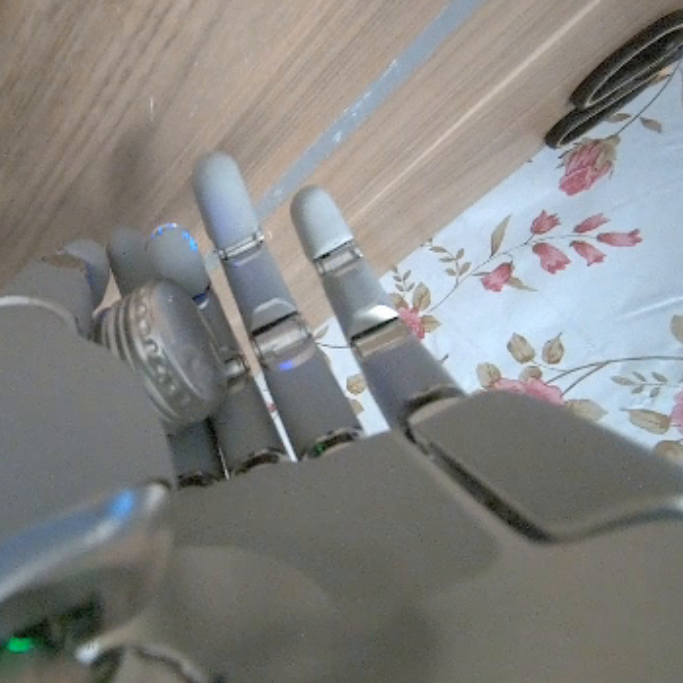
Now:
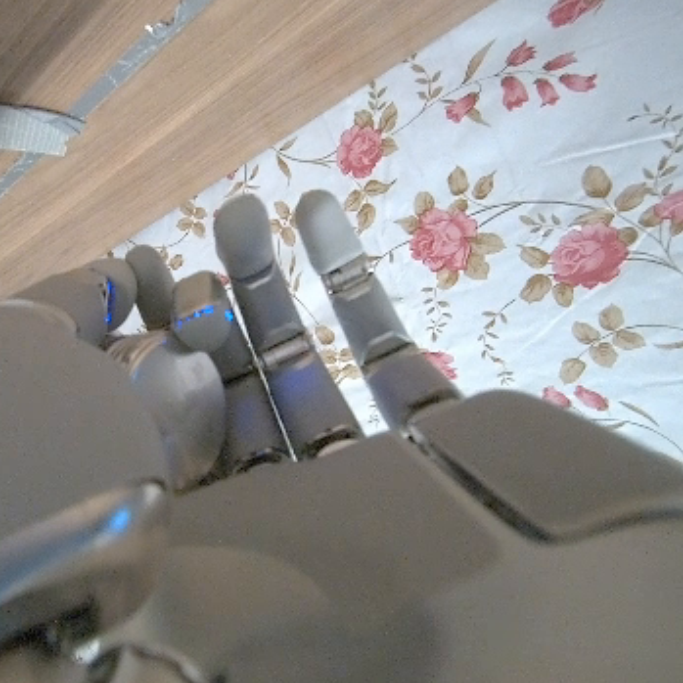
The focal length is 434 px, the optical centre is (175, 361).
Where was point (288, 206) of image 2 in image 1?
hidden
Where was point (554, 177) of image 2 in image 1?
[636, 332]
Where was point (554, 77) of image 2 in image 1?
[591, 239]
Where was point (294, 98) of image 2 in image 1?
[321, 301]
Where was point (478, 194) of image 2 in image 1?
[549, 360]
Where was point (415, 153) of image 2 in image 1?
[461, 328]
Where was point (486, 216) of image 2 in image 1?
[568, 381]
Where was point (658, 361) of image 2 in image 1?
out of view
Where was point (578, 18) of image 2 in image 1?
[594, 186]
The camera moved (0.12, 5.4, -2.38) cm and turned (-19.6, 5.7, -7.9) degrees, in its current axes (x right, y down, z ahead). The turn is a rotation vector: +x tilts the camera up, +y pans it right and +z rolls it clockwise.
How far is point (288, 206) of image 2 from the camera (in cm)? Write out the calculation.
Match in image 1: hidden, so can't triangulate
Depth ≈ 48.1 cm
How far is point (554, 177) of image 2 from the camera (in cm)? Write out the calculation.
Match in image 1: (636, 332)
Lens distortion: small, but non-square pixels can throw off triangulation
Depth ≈ 36.7 cm
